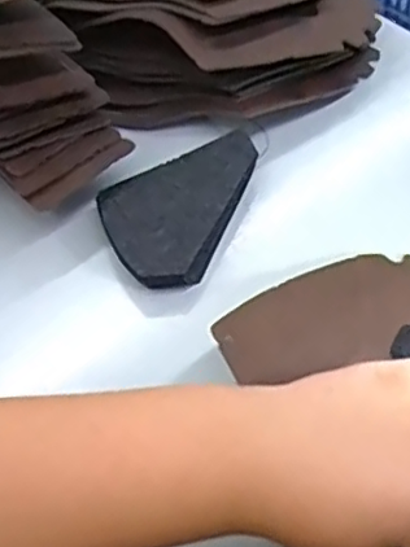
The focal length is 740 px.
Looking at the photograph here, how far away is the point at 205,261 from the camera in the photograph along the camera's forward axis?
1.476 feet

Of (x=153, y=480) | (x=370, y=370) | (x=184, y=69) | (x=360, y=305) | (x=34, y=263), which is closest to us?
(x=153, y=480)

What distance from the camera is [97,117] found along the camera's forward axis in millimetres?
481

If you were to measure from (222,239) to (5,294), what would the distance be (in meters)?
0.137

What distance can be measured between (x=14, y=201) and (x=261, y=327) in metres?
0.201

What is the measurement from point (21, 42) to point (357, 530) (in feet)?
1.040

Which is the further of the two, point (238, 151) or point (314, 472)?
point (238, 151)

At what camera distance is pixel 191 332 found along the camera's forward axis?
433 millimetres

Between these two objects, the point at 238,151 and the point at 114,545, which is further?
the point at 238,151

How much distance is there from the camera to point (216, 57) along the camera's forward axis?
1.661 ft

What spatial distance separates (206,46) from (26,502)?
35.0 centimetres

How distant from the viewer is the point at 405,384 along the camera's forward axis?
319mm

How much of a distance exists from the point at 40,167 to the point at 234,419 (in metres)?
0.235

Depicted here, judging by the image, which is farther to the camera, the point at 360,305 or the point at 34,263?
the point at 34,263

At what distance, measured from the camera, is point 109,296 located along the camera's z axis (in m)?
0.446

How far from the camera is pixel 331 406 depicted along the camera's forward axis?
11.81 inches

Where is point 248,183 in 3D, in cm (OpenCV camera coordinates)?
(2.9, -6.1, 49.5)

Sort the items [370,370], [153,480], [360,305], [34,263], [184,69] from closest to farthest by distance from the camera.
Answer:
[153,480] < [370,370] < [360,305] < [34,263] < [184,69]

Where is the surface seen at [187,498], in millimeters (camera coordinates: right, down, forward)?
(-6, 80, 273)

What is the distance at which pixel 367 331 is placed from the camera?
40.0 centimetres

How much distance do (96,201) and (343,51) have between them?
0.731ft

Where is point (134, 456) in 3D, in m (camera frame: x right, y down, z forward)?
(-0.025, 0.064, 0.268)

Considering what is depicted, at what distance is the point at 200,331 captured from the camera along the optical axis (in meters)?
0.434
